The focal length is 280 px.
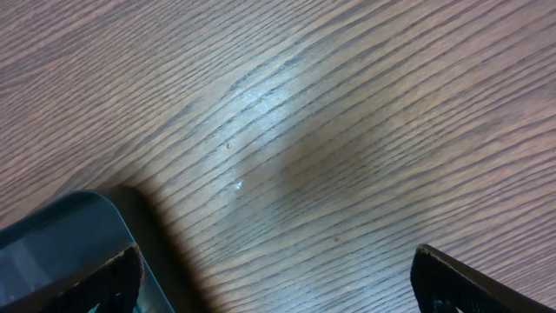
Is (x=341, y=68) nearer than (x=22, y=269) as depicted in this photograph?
Yes

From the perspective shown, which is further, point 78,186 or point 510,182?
point 78,186

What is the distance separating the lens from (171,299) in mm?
197

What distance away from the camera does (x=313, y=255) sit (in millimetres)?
221

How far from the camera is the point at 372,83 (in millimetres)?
201

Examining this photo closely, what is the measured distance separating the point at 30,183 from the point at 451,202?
0.333m

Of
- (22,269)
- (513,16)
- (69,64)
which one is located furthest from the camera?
(22,269)

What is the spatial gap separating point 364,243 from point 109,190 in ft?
0.628

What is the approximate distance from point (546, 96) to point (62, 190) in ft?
1.215

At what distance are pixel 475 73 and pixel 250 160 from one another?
17.1 centimetres

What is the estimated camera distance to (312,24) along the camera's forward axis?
19.9 centimetres

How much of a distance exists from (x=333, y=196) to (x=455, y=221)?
0.307 ft

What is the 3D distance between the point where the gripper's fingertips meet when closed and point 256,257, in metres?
0.139

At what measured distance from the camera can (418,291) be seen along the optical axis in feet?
0.297

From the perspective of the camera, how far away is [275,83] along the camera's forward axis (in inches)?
8.10

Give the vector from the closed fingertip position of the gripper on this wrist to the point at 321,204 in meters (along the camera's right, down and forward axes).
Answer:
(0.035, 0.003, 0.121)

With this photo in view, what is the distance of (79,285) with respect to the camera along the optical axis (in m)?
0.066

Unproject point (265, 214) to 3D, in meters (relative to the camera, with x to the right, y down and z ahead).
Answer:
(-0.008, 0.046, 0.220)

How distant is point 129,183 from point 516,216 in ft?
0.973

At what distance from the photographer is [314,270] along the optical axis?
0.223 meters

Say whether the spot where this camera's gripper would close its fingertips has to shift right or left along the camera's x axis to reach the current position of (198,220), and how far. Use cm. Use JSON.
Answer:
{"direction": "left", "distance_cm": 6.1}

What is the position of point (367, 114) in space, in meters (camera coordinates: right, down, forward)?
(0.066, -0.030, 0.204)

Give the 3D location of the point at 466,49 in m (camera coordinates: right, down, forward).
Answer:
(0.133, -0.074, 0.194)

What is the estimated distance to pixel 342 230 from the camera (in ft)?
0.712

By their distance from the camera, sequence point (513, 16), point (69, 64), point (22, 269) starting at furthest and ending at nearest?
1. point (22, 269)
2. point (69, 64)
3. point (513, 16)

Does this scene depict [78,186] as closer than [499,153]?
No

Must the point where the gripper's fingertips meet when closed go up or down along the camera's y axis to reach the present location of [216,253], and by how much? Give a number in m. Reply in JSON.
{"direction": "down", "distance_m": 0.044}
